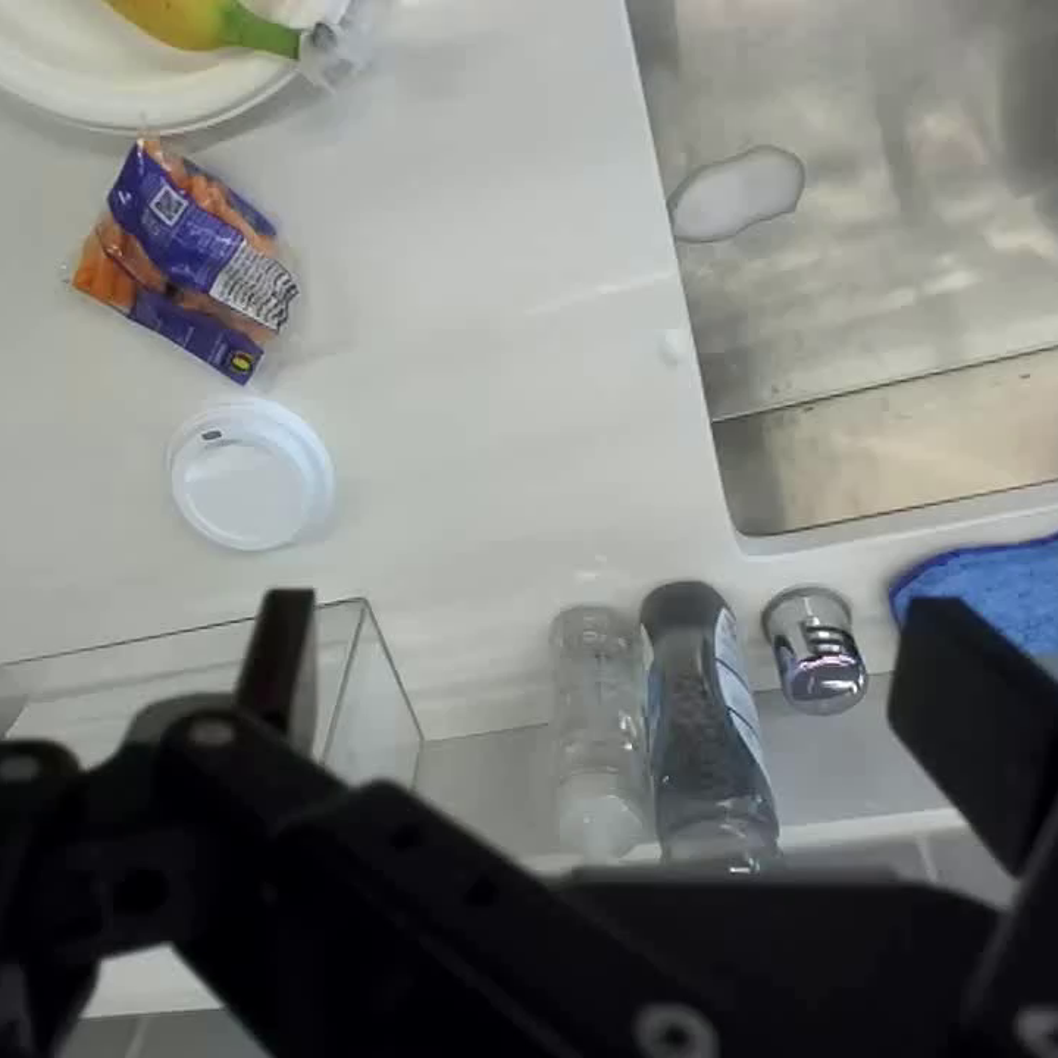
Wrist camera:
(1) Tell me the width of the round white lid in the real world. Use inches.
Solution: 3.4 in
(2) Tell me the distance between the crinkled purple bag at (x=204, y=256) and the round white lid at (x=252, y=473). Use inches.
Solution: 5.0 in
